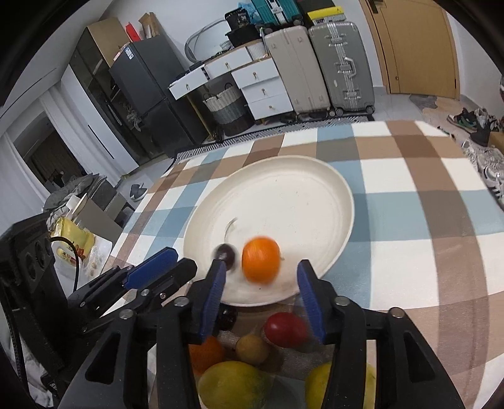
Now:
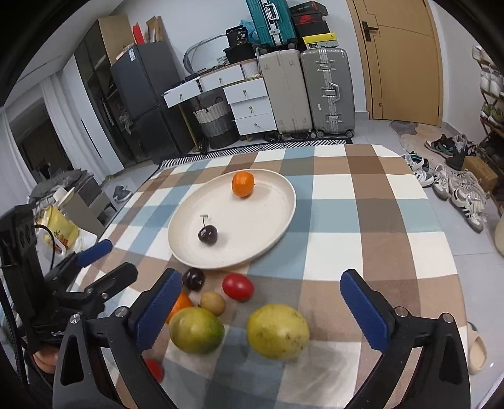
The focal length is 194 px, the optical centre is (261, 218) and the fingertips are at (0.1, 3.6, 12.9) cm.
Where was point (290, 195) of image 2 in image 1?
[341, 188]
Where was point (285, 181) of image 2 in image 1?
[329, 169]
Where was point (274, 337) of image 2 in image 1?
out of view
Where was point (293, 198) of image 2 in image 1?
[346, 192]
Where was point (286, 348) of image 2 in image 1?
out of view
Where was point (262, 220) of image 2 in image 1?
[307, 225]
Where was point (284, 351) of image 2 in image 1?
out of view
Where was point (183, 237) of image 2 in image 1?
[202, 253]
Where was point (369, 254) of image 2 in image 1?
[443, 268]
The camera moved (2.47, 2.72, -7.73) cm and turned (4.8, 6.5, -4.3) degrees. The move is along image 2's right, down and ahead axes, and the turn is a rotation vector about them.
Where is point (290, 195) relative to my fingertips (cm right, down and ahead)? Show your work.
Match in image 1: (341, 188)
Lens distortion: too large to triangulate
Depth: about 29.5 cm
Right of the camera: about 4.6 cm
Down from the camera: about -3.5 cm
Offset = (right, down, depth) - fingertips = (4.6, -3.5, 29.5) - (0.1, 3.6, 12.9) = (4.5, -7.1, 16.6) cm
Would the fingertips close on that exact spot? no
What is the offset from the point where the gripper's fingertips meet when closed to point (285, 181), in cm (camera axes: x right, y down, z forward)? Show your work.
Match in image 1: (329, 169)
Lens distortion: too large to triangulate
Depth: about 31.5 cm
Right of the camera = (x - centre x) * depth / focal length = (285 - 261) * 31.5 / 194 = 3.9 cm
Down from the camera = (y - centre y) * depth / focal length = (181 - 218) * 31.5 / 194 = -6.0 cm
Offset = (right, down, depth) - fingertips = (3.9, -6.0, 31.5) - (0.1, 3.6, 12.9) = (3.8, -9.6, 18.6) cm
Would the fingertips close on that exact spot? no
